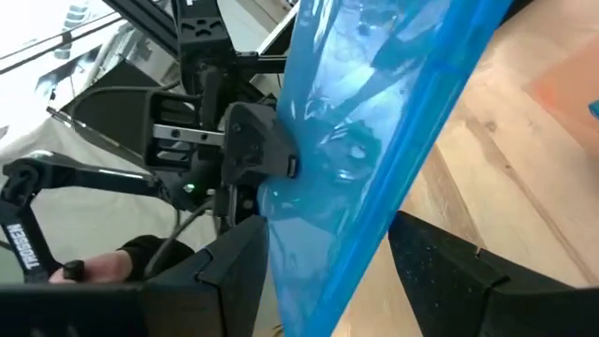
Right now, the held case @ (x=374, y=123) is 4 centimetres from the gripper tips.
